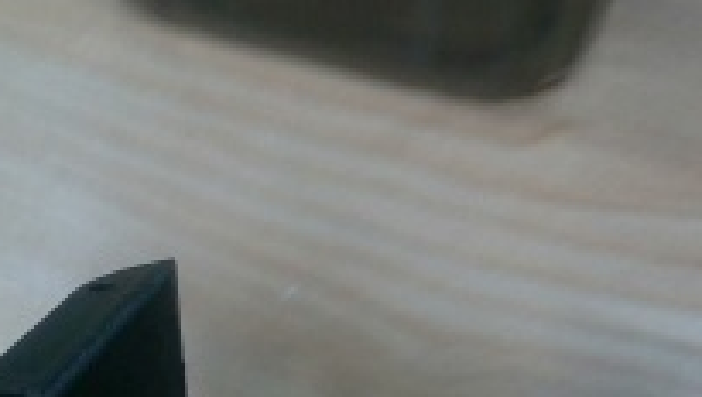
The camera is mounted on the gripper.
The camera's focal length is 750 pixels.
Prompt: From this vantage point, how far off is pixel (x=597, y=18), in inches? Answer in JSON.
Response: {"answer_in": 8}

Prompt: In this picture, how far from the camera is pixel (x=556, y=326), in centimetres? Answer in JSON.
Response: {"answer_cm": 14}

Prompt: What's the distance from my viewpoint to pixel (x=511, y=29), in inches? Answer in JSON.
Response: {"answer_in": 7}

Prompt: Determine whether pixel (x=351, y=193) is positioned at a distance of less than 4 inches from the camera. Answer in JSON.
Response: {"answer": false}

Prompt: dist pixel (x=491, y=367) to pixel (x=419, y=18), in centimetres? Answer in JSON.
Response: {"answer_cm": 10}

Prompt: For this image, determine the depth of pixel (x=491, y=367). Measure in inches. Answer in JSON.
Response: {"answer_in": 5}

